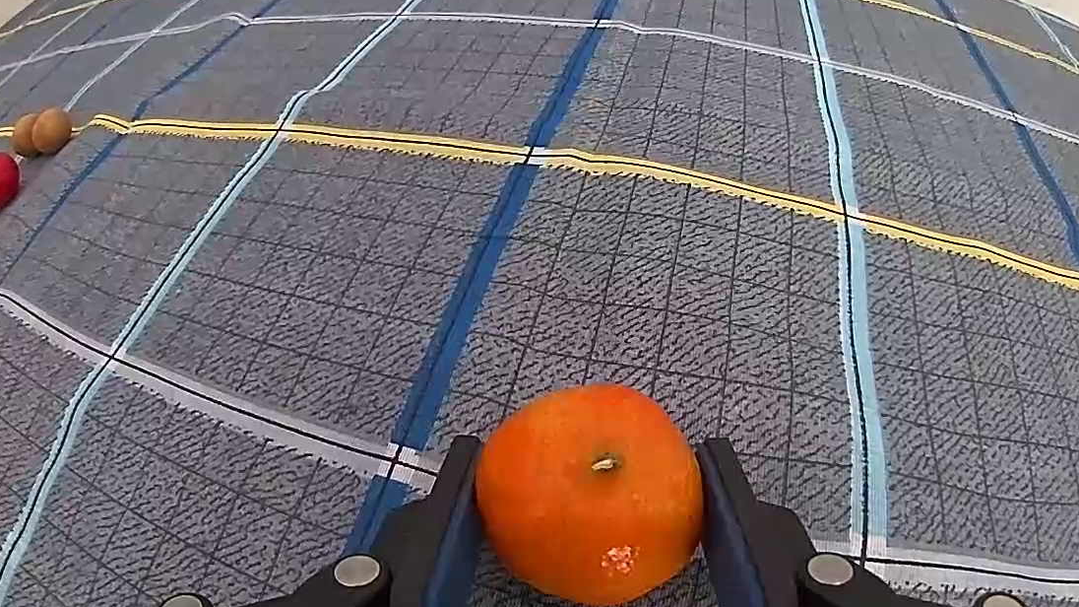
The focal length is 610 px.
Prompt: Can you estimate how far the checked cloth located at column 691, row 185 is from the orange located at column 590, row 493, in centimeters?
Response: 11.9 cm

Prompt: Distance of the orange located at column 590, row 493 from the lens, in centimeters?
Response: 9.3 cm

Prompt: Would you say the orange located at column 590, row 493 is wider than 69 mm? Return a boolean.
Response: false

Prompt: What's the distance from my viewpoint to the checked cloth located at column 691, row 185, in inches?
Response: 7.3 in

